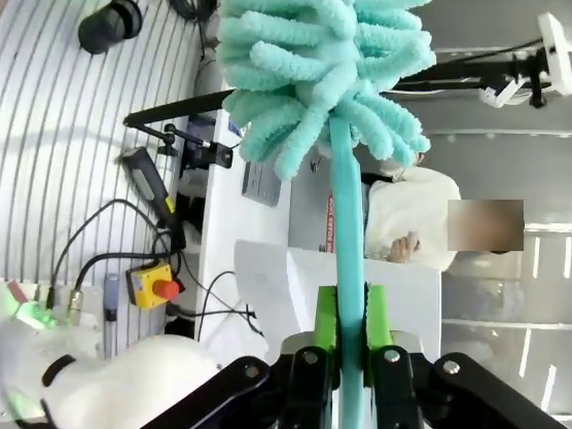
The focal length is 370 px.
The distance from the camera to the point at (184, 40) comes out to 807 mm.
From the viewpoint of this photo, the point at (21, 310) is 473 mm away.
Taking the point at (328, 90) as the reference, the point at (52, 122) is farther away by 416 mm.
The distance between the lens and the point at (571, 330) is 1795 mm.
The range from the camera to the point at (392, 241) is 1575 mm.
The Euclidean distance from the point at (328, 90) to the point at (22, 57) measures 611 mm.
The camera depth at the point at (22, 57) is 470 mm.
